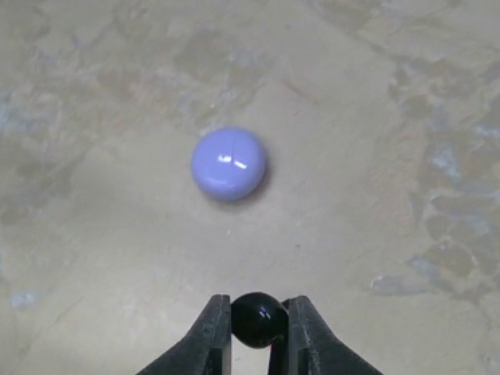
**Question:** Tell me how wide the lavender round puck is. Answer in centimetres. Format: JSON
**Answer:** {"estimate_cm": 4.7}

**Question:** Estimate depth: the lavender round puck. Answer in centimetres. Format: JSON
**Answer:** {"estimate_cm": 33.9}

